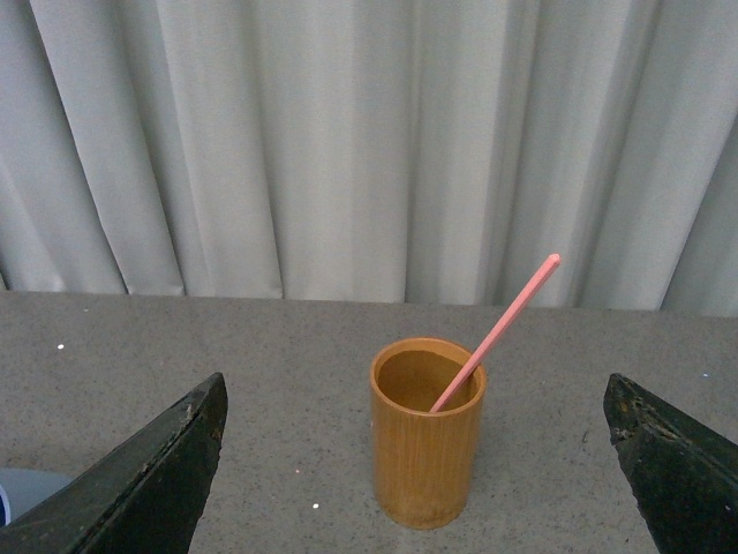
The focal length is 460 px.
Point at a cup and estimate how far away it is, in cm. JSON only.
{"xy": [423, 449], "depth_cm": 31.0}
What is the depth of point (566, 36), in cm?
49.5
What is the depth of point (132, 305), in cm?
62.9
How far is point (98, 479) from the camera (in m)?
0.07
